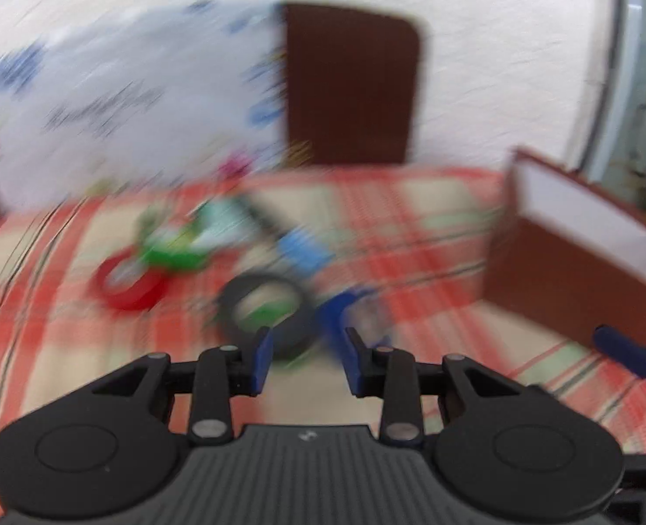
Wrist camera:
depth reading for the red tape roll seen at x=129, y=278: 24 centimeters
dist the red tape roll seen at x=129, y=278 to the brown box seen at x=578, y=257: 36 centimeters
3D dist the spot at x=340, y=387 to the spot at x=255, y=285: 9 centimeters
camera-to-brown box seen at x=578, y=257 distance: 19 centimeters
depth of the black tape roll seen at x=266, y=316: 21 centimeters
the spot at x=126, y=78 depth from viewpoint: 29 centimeters
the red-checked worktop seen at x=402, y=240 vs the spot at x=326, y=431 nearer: the spot at x=326, y=431
